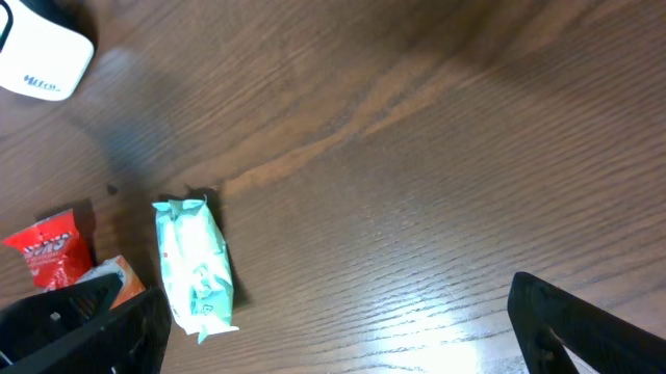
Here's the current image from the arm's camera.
If the red bag at pixel 52,245 is the target, which direction of camera turn would correct the aim, right or left?
[A] left
[B] right
Answer: [A]
Moving sideways, through which edge could the red bag at pixel 52,245 leave the frame after the shorter trip: left or right?
[A] right
[B] left
Answer: [B]
